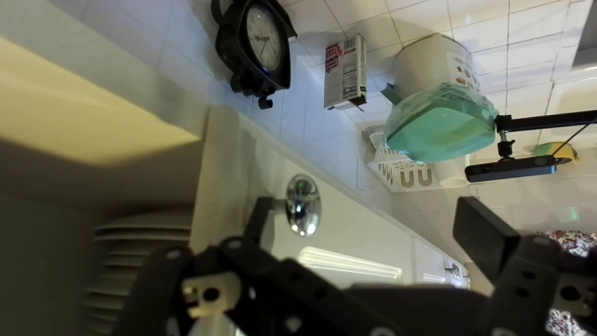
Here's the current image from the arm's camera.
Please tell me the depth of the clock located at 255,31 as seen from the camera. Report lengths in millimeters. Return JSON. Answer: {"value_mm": 649}
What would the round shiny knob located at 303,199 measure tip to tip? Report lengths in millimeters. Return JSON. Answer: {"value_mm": 29}
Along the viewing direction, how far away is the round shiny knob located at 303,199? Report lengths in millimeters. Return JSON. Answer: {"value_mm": 162}
